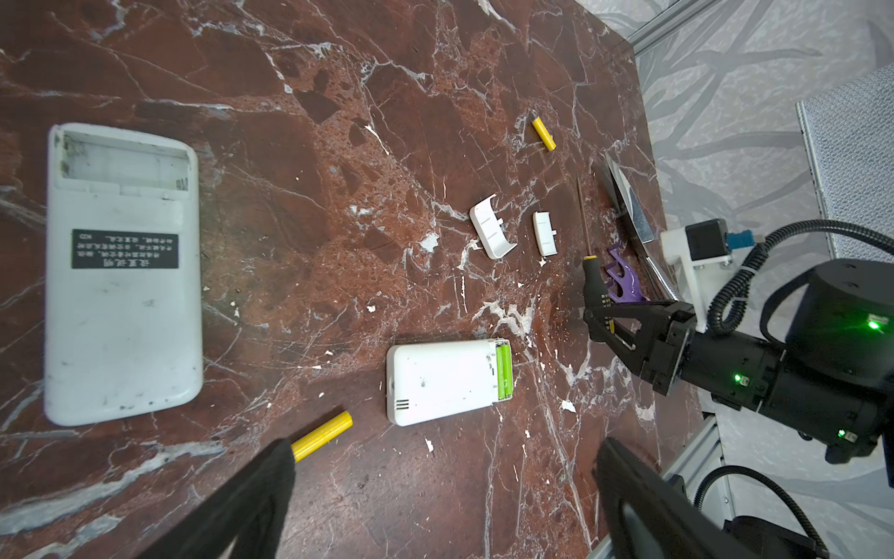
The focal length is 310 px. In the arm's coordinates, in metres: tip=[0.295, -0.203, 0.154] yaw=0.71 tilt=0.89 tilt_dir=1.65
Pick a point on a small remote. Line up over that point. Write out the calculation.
Small remote: pixel (440, 382)
Spot straight below the gripper: (313, 401)
Error right in the image ≈ 0.089 m
Error up in the image ≈ 0.008 m
Image right, in the arm's axes = (cos(yaw), sin(yaw)) = (cos(0.71), sin(0.71)) = (0.758, 0.652)
Image up, in the arm's axes = (-sin(yaw), cos(yaw)) = (-0.652, 0.758)
Move = error right * image right + error up * image up = 0.089 * (0.758, 0.652) + 0.008 * (-0.652, 0.758) = (0.062, 0.064) m
Goal = tip + move = (0.295, -0.203) + (0.062, 0.064) = (0.357, -0.139) m
Length of the move = sqrt(0.062^2 + 0.064^2) = 0.089 m
Lined up already (within 0.02 m)? 0.089 >= 0.02, so no
